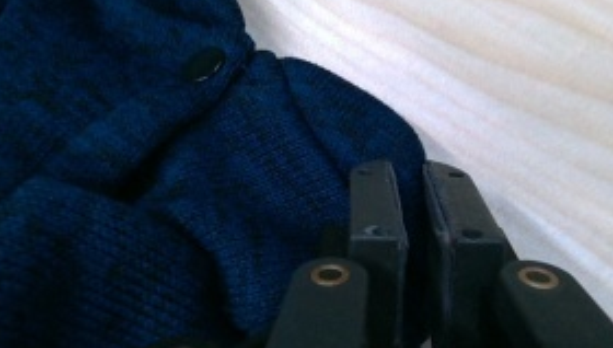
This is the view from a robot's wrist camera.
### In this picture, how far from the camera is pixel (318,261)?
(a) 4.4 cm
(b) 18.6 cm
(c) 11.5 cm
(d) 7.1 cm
d

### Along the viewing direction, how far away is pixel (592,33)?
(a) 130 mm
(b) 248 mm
a

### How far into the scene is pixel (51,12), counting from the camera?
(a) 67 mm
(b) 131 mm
b

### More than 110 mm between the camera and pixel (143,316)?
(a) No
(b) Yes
a

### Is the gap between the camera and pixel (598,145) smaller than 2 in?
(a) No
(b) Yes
a

